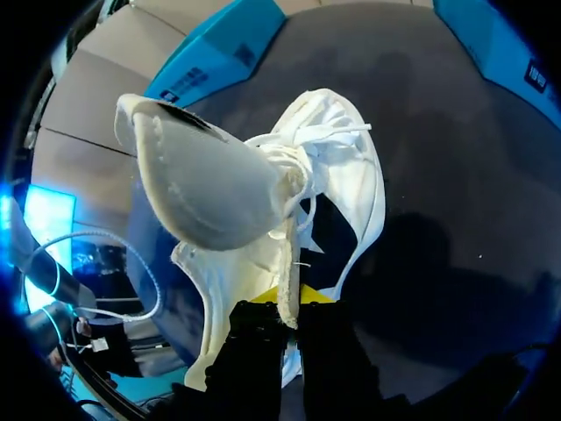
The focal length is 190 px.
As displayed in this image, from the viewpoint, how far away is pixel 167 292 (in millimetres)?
314

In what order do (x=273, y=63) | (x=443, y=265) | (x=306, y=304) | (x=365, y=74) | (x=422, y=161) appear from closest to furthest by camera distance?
(x=306, y=304)
(x=443, y=265)
(x=422, y=161)
(x=365, y=74)
(x=273, y=63)

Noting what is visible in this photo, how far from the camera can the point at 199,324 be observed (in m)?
0.252

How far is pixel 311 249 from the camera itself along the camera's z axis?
17.1 cm

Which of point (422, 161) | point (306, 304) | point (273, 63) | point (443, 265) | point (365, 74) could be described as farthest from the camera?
point (273, 63)

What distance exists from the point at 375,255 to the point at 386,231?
0.023 m

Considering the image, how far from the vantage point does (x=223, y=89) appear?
31.8 cm

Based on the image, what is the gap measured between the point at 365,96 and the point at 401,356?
28.9 cm

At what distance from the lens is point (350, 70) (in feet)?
0.614

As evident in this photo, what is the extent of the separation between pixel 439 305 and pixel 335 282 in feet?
0.355

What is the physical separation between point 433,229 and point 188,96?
0.549 metres

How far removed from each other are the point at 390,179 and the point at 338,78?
15.9cm

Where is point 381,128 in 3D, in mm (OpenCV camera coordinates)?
(94, -92, 163)

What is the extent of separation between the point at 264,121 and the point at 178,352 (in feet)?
1.712

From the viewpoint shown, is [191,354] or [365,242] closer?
[365,242]

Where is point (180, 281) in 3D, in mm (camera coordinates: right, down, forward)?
(-215, 126, 288)

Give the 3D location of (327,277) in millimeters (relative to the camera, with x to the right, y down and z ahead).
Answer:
(32, 58, 164)

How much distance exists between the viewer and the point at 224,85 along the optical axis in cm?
30.6

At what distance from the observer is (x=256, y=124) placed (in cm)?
24.6

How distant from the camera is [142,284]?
1.345 ft

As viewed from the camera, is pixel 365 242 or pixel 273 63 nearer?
pixel 365 242

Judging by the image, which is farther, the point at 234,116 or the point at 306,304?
the point at 234,116

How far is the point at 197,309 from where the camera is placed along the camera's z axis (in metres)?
0.257
